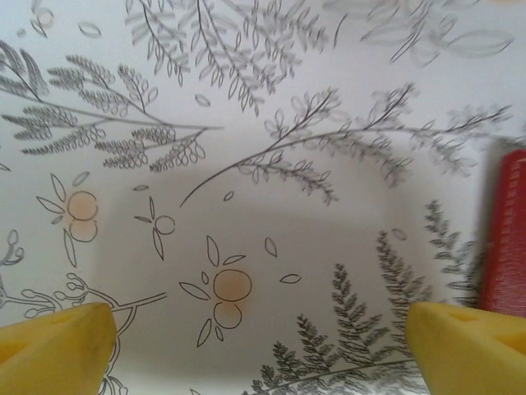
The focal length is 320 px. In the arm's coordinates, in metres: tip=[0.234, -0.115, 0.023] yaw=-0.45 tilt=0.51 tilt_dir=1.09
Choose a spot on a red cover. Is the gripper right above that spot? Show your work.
Red cover: at (503, 295)
Where the gripper would land: (271, 303)
Offset right in the picture ~ 0.074 m
Offset up in the picture ~ 0.003 m
Picture right, in the arm's axes = (cos(yaw), sin(yaw)) = (cos(-0.45), sin(-0.45)) = (0.900, -0.435)
Picture up, in the arm's axes = (-sin(yaw), cos(yaw)) = (0.435, 0.900)
Move = offset right * picture right + offset up * picture up = 0.074 * (0.900, -0.435) + 0.003 * (0.435, 0.900) = (0.068, -0.029) m
Goal = tip + move = (0.234, -0.115) + (0.068, -0.029) = (0.302, -0.144) m
Distance to move = sqrt(0.068**2 + (-0.029)**2) = 0.074 m
Lined up (within 0.02 m)? 0.074 >= 0.02, so no
